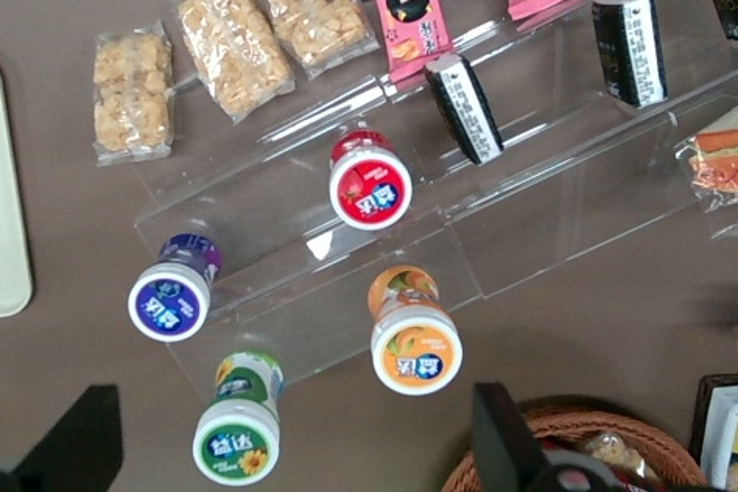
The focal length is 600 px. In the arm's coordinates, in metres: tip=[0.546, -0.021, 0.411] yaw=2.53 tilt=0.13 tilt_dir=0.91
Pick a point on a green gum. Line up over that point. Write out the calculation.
Green gum: pixel (237, 439)
Where the gripper would land: (333, 125)
Error right in the image ~ -0.060 m
Error up in the image ~ -0.162 m
Image right, in the arm's axes = (cos(yaw), sin(yaw)) = (cos(2.53), sin(2.53)) = (-0.819, 0.574)
Image up, in the arm's axes = (-sin(yaw), cos(yaw)) = (-0.574, -0.819)
Move = error right * image right + error up * image up = -0.060 * (-0.819, 0.574) + (-0.162) * (-0.574, -0.819) = (0.142, 0.098) m
New position = tip + move = (0.546, -0.021) + (0.142, 0.098) = (0.688, 0.077) m
Distance to move = sqrt(0.142**2 + 0.098**2) = 0.173 m
Lined up to begin with (within 0.02 m)? 0.173 >= 0.02, so no
